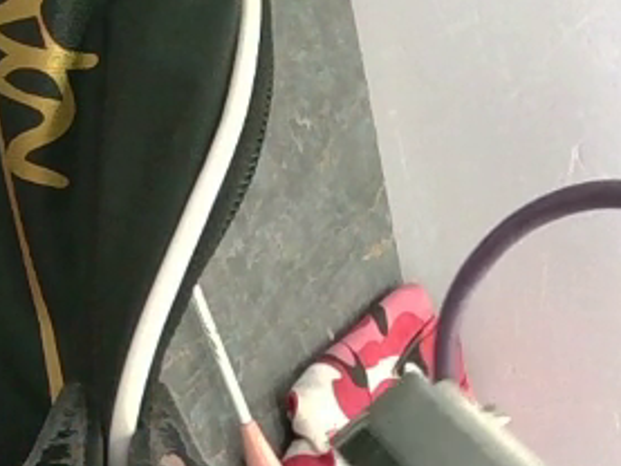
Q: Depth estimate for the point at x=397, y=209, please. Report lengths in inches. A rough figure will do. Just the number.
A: 33
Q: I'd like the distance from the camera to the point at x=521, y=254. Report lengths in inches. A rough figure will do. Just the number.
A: 32
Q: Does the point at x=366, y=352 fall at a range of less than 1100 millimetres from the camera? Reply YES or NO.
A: YES
